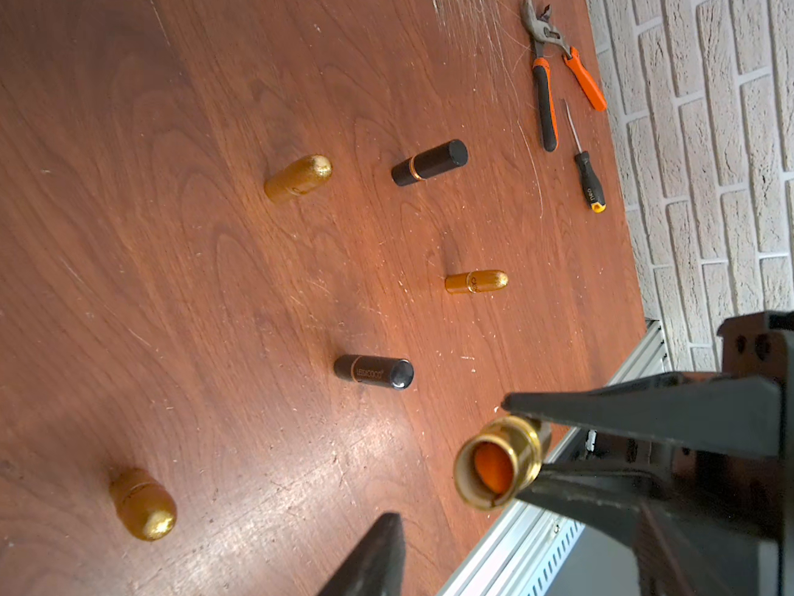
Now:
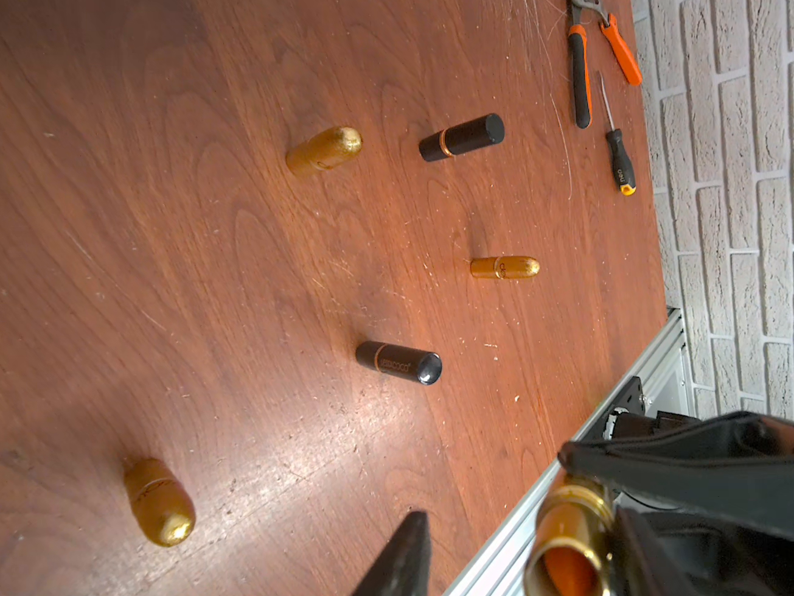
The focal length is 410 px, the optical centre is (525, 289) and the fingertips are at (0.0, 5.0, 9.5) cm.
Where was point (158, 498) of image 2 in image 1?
[142, 498]
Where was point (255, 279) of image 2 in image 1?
[236, 298]
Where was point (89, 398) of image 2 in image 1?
[78, 411]
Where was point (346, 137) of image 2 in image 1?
[317, 164]
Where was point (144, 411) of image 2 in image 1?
[130, 423]
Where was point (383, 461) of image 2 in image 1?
[363, 471]
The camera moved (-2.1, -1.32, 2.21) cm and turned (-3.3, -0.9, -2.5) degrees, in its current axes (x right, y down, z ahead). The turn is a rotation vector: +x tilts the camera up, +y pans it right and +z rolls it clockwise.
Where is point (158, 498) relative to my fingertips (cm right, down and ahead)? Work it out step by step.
Match in image 1: (142, 498)
Lens distortion: small
Corrected for the turn = (142, 498) rotated by (3.3, 0.9, 2.5) degrees = (156, 450)
Shift in y = 450 - 498 = -48 px
Pixels from centre = 450 - 289 = 161 px
Depth = (focal length * move down - pixels from centre * move ahead) / shift = (410 * (-1.32) - 161 * 2.21) / (-48) = (-541.2 - 355.81) / (-48) = -897.01 / (-48) = 18.7 cm
Right of the camera: about -16.8 cm
Down from the camera: about 8.9 cm
From the fingertips = (right, down, depth) - fingertips = (-16.8, 8.9, 18.7) - (0.0, 5.0, 9.5) = (-16.8, 3.9, 9.2) cm
Between the fingers? no
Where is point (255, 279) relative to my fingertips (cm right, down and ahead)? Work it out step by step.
Match in image 1: (236, 298)
Lens distortion: small, but non-square pixels can throw off triangulation
Estimated depth: about 25.6 cm
Right of the camera = (x - centre x) * depth / focal length = (255 - 525) * 25.6 / 410 = -16.9 cm
Down from the camera = (y - centre y) * depth / focal length = (279 - 289) * 25.6 / 410 = -0.6 cm
From the fingertips = (right, down, depth) - fingertips = (-16.9, -0.6, 25.6) - (0.0, 5.0, 9.5) = (-16.9, -5.6, 16.1) cm
Between the fingers? no
